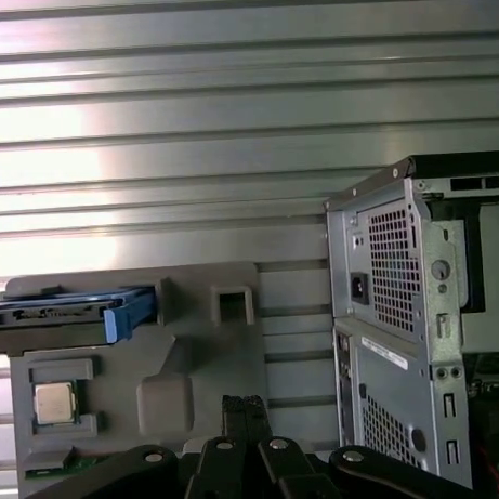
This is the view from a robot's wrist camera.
Query: The processor chip width? Tell me briefly.
Result: Around 35 millimetres, I'd say.
